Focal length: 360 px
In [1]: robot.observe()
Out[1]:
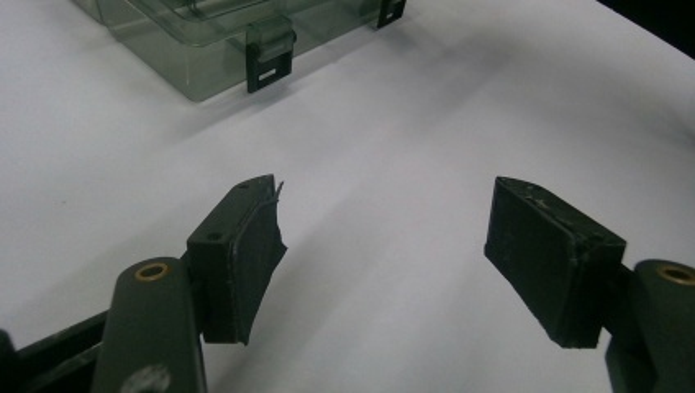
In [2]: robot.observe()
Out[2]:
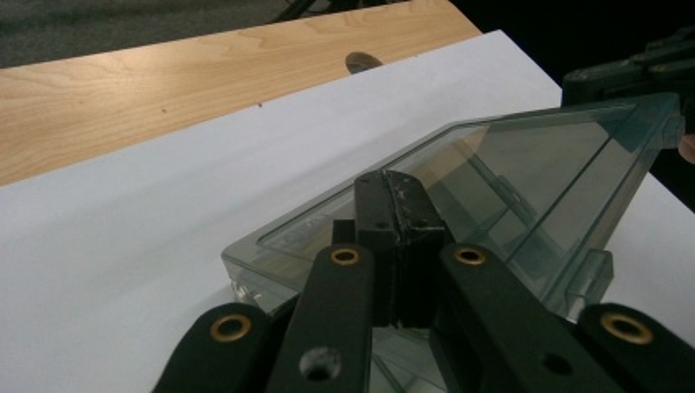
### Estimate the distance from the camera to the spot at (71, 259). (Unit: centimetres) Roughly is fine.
approx. 18 cm

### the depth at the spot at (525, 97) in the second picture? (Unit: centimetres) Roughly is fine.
approx. 42 cm

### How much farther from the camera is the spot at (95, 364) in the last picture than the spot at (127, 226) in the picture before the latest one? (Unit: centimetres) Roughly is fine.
4 cm

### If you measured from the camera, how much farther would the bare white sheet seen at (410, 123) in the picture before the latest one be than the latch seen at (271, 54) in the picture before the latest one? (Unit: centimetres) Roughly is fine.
approx. 4 cm

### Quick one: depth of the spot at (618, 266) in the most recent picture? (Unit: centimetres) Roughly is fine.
approx. 33 cm

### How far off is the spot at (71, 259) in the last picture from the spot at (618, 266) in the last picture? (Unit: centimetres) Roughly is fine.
approx. 42 cm

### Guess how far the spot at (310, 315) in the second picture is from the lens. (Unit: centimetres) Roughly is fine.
approx. 6 cm

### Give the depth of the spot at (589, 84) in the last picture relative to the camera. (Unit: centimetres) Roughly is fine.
approx. 22 cm

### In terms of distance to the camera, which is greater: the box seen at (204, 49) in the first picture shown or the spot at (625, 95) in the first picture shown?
the spot at (625, 95) in the first picture shown

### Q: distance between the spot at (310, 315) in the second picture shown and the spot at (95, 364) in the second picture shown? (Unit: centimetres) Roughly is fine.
approx. 16 cm

